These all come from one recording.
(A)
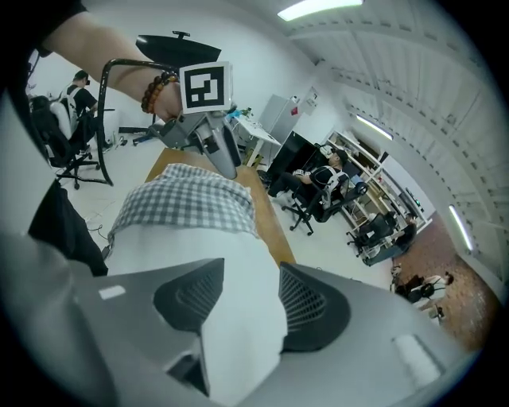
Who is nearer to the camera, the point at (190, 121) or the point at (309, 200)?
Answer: The point at (190, 121)
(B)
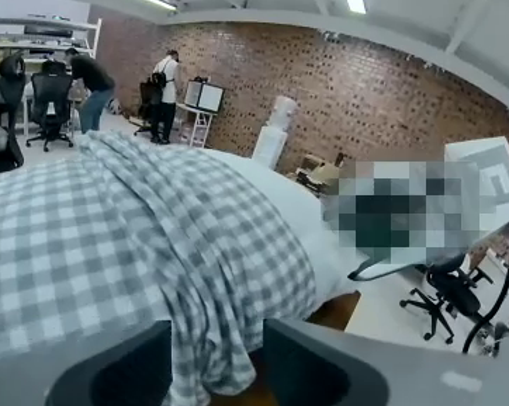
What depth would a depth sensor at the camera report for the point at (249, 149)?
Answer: About 339 cm
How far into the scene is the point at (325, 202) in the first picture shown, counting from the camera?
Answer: About 136 cm
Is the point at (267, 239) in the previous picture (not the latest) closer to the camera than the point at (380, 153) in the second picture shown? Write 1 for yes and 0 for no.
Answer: 1
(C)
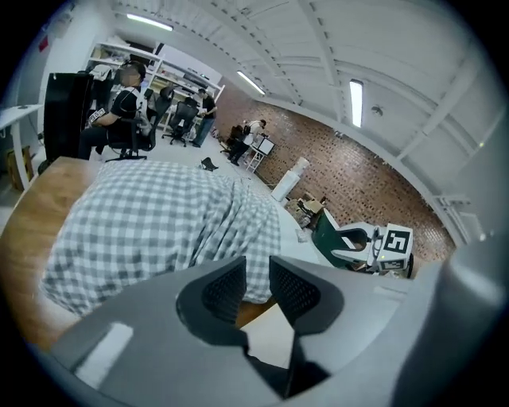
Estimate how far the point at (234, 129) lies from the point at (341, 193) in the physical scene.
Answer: About 355 cm
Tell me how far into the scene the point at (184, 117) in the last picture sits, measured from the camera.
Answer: About 207 cm
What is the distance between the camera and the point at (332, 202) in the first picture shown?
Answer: About 138 cm
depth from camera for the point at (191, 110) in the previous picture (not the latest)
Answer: About 311 cm
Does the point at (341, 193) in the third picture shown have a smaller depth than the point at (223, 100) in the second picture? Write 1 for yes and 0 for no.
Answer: 1
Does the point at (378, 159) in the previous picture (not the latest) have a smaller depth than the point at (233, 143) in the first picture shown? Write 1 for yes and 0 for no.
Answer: 0
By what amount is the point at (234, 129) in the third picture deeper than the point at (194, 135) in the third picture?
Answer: About 56 cm
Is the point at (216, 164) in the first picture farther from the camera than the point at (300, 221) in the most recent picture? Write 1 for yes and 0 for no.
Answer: 0
